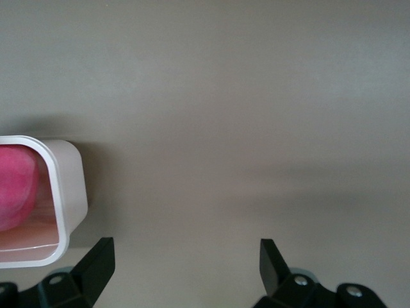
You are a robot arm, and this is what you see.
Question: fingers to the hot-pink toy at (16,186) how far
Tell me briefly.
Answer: Something like 42.7 cm.

